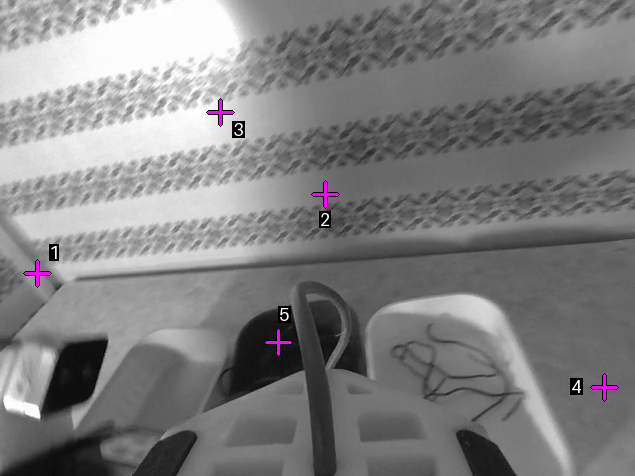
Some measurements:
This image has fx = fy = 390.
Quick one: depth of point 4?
42.1 cm or so.

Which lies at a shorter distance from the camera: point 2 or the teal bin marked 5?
That's the teal bin marked 5.

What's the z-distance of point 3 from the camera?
It's 59.1 cm away.

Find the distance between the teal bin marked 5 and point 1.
That's roughly 65.3 cm.

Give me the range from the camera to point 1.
It's roughly 86.6 cm from the lens.

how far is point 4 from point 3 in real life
That's roughly 60.5 cm.

